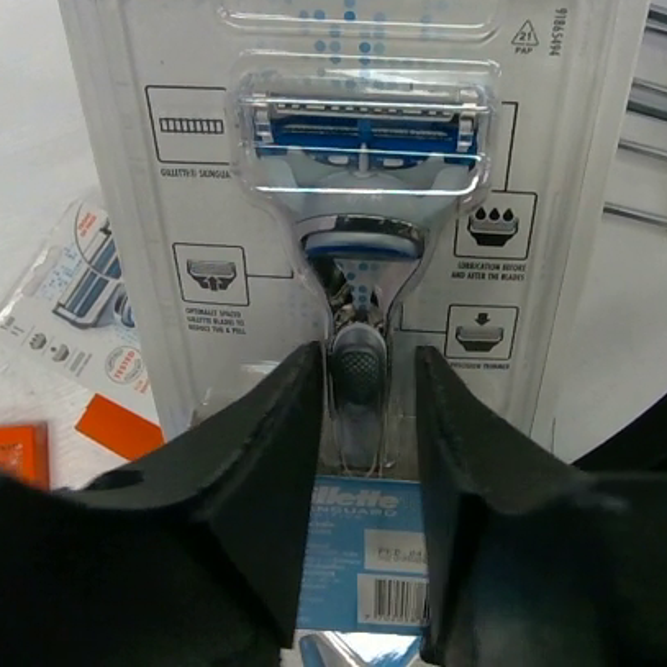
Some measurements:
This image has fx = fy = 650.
The Gillette pack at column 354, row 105 doesn't move. Which direction in the frame, up or down, does the orange box at column 12, row 449 have to travel to reach it? Return JSON.
=> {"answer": "up"}
To be at the orange box at column 12, row 449, must the Gillette pack go farther from the camera or closer to it? Return JSON.
=> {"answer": "farther"}
Does the orange box at column 12, row 449 lie to the left of the gripper? Return JSON.
=> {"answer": true}
Compared with the Gillette pack, is the orange box at column 12, row 449 further right or left in the photo? Return JSON.
=> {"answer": "left"}
